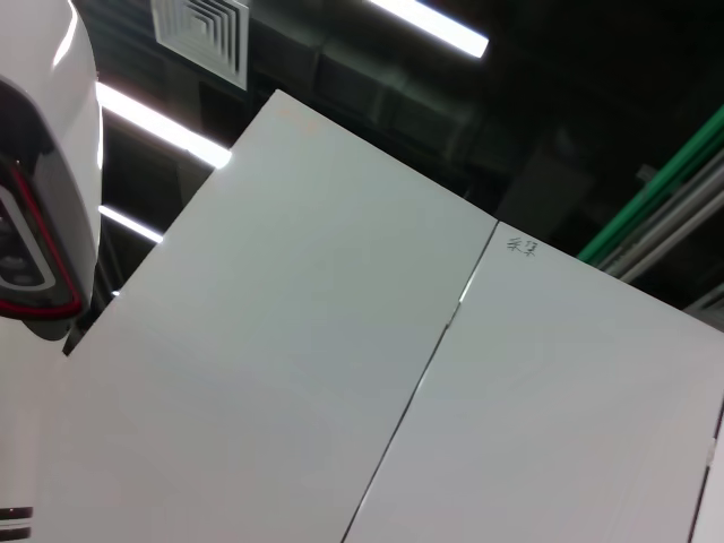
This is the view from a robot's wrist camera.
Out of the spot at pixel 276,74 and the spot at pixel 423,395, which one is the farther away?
The spot at pixel 276,74.
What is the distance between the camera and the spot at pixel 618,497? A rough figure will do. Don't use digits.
Nine hundred six millimetres.
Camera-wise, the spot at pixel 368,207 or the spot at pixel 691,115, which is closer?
The spot at pixel 368,207.
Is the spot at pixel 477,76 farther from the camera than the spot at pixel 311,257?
Yes.
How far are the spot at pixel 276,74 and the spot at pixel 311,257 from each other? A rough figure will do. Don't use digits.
Two thousand seven hundred twenty-four millimetres.
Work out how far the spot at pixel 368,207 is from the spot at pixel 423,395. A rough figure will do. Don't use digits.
Two hundred eighty-six millimetres.
